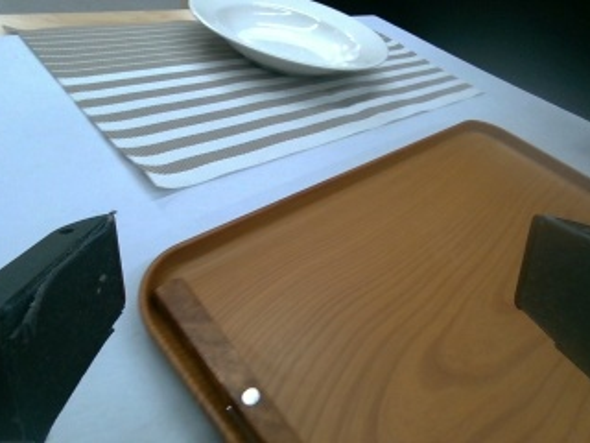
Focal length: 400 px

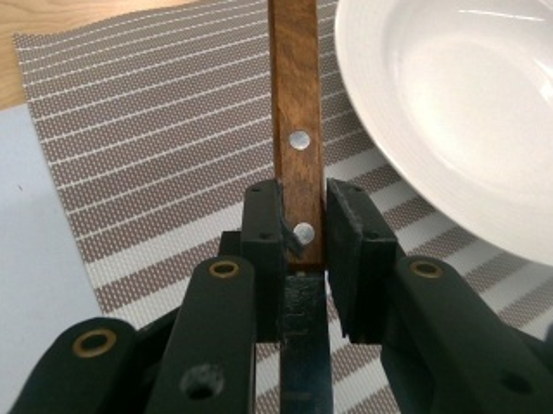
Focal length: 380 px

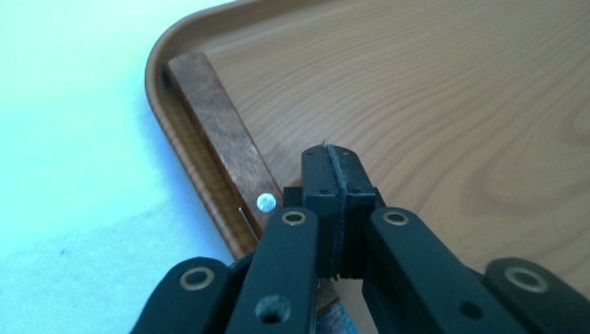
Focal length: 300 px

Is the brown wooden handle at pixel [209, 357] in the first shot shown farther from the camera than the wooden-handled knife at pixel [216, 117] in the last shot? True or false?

True.

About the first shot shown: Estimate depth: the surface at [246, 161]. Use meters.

0.28 metres.

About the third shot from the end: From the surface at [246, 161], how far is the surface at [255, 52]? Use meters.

0.13 metres.

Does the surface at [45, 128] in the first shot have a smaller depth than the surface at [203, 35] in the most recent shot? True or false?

False.

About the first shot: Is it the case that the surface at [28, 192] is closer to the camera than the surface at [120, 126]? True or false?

True.

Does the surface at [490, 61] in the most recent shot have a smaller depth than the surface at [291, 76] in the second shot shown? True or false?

False.

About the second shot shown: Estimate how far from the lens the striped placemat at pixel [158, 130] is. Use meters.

0.19 metres.

